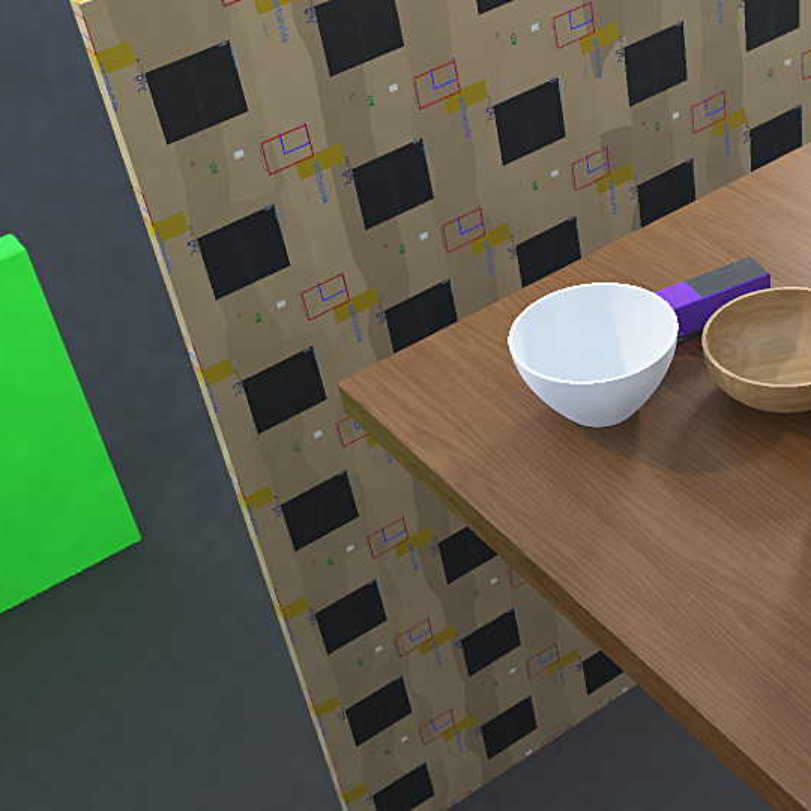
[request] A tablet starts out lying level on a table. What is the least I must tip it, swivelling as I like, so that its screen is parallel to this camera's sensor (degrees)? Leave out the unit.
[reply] 53
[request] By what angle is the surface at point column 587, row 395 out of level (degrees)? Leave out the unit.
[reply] 76
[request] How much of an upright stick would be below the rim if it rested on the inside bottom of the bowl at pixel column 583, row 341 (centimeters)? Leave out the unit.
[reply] 5
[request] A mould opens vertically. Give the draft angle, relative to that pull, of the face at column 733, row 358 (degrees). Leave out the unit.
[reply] 49
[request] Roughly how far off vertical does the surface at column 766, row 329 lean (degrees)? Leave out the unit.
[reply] 40
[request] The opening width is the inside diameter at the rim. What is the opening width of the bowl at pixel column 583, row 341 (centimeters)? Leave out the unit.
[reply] 10
